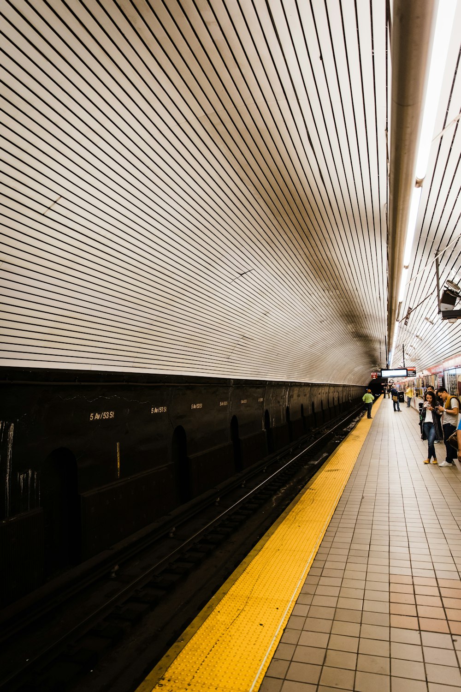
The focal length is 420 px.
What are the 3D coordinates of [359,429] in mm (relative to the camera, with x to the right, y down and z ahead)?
(5483, 3528, 17688)

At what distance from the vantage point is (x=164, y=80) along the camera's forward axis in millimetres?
3807

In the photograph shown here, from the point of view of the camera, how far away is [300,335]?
46.1ft

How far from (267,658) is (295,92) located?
191 inches

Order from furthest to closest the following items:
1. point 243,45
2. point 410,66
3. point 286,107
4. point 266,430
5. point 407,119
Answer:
point 266,430 > point 286,107 > point 243,45 > point 407,119 > point 410,66

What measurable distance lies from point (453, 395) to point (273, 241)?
21.9ft

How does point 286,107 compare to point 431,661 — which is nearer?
point 431,661

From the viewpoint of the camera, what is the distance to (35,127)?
137 inches

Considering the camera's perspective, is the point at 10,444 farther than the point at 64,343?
No

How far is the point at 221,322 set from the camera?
918 cm

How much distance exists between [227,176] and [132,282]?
197 cm

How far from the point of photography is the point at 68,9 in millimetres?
2936

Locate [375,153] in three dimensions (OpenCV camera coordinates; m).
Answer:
(1.78, -2.36, 5.12)

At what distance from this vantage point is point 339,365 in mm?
25875

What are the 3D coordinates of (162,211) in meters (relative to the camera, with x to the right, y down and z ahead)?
(-0.88, -1.74, 5.41)

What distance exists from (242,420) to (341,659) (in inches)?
355

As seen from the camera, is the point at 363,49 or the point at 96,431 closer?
the point at 363,49

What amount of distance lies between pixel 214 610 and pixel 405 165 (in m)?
4.03

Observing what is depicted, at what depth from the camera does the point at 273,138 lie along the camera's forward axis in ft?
16.1

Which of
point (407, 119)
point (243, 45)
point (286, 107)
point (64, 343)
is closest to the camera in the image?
point (407, 119)

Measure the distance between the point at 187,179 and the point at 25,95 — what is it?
217 centimetres

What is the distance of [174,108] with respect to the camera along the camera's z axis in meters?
4.11

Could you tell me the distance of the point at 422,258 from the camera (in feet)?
25.4
